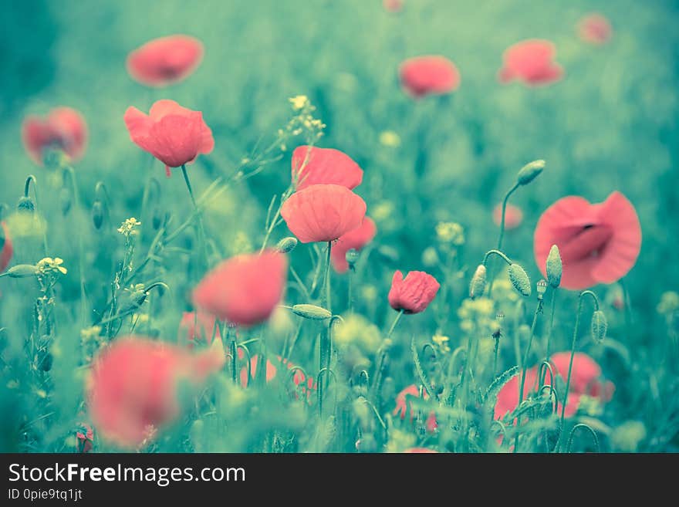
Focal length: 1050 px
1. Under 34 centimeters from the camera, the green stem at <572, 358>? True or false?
false
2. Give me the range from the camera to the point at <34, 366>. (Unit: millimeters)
roughly 530 millimeters
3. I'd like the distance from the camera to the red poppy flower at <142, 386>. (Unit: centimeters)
roughly 43.0 centimeters
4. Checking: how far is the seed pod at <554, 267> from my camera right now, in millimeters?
roughly 528 millimeters
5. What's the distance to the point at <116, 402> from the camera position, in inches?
roughly 16.9 inches
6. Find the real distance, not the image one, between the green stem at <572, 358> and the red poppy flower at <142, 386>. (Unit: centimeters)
roughly 21.5 centimeters
